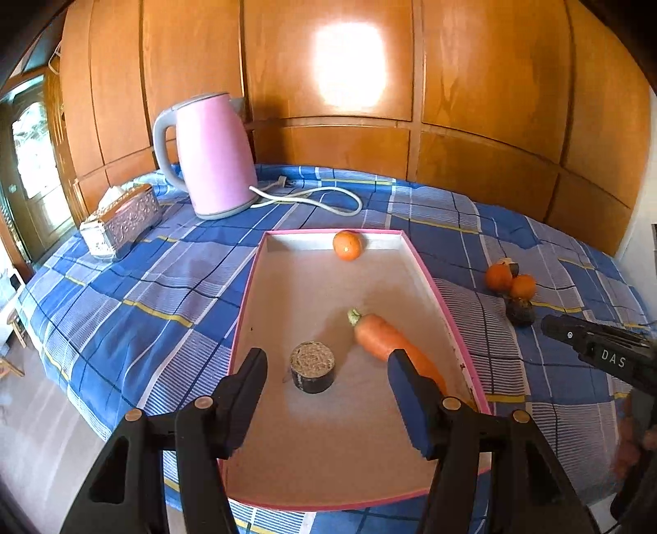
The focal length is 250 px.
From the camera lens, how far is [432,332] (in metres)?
0.236

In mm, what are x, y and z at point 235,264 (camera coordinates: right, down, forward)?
(-124, -29, 329)

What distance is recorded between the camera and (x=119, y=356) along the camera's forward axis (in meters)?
0.207

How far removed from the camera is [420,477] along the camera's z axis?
133mm

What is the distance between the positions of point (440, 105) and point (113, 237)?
71.0 cm

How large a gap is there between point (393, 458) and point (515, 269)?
0.300 meters

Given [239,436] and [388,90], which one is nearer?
[239,436]

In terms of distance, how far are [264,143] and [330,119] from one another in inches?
6.83

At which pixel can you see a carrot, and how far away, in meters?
(382, 334), 0.202 meters

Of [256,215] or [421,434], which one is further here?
[256,215]

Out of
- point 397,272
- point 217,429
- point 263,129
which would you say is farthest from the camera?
point 263,129

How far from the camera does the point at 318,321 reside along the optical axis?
25.0cm

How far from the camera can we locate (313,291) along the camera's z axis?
283mm

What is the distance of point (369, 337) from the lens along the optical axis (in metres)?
0.204

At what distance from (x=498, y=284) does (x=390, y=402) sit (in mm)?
216

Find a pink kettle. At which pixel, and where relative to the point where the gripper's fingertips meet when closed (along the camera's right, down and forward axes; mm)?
(213, 156), offset (-201, -267, 247)

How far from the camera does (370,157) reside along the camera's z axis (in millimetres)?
511

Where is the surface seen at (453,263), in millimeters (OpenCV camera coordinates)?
(185, -33, 334)

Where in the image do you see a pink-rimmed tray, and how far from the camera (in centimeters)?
[419, 266], 27.8 centimeters

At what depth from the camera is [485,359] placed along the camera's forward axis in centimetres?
20.9

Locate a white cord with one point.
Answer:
(304, 200)

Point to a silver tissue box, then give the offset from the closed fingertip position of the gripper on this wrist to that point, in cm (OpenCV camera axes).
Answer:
(121,219), offset (-40.4, -16.5, 23.3)
